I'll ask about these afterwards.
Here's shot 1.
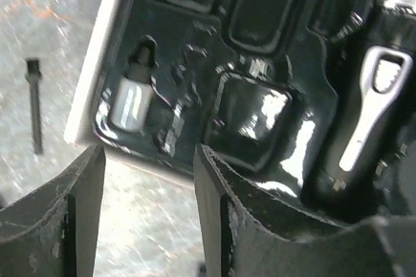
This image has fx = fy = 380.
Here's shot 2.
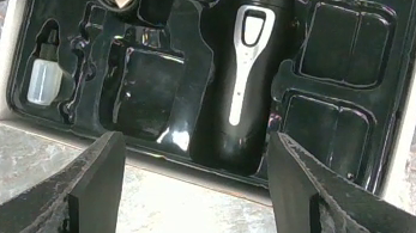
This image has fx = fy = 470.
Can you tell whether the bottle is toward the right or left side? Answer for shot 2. Left.
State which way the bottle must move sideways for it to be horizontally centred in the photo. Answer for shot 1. Right.
